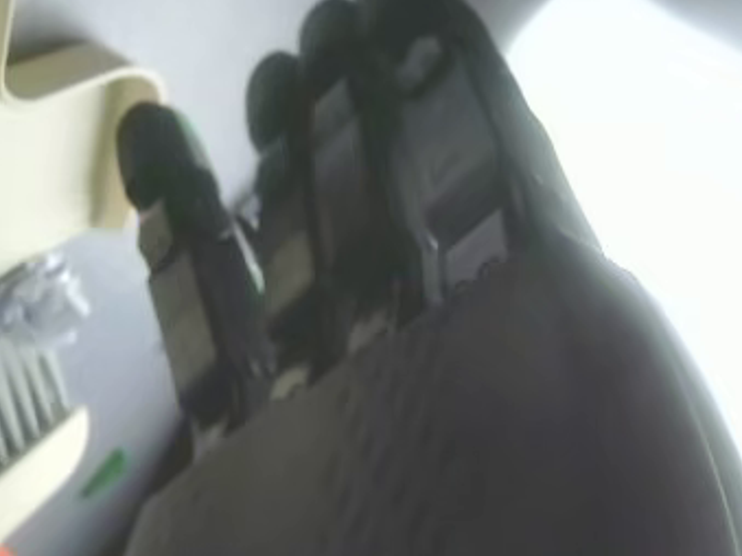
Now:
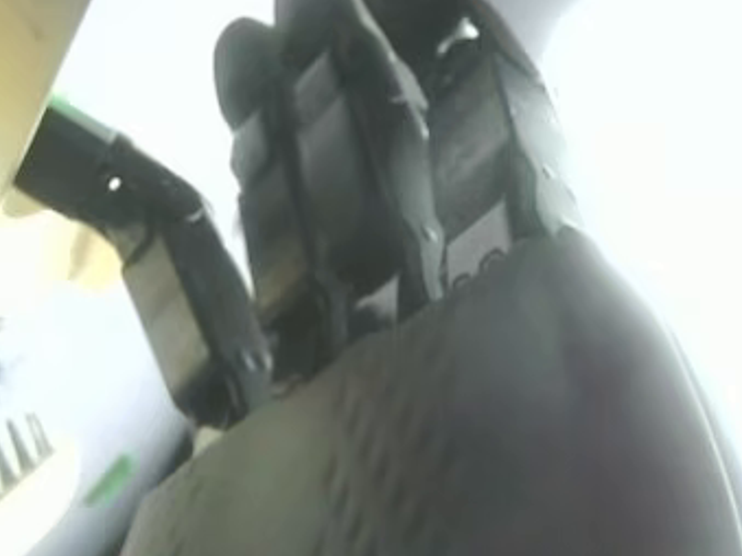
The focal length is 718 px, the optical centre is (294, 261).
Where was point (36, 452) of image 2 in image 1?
[51, 414]
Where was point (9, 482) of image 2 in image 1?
[29, 441]
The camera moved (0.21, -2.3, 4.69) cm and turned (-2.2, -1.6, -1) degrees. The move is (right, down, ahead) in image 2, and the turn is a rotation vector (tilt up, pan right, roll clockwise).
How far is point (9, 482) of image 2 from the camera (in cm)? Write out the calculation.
Match in image 1: (29, 441)
Lens distortion: small
With the camera's turn undone = (29, 441) rotated by (2.2, 1.6, 1) degrees = (51, 406)
Disparity in y = 406 - 482 = -76 px
Pixels from centre = 406 - 261 = 145 px
Depth = (focal length · move down - pixels from centre · move ahead) / disparity = (718 · (-2.3) - 145 · 4.69) / (-76) = (-1651.4 - 680.05) / (-76) = -2331.45 / (-76) = 30.7 cm
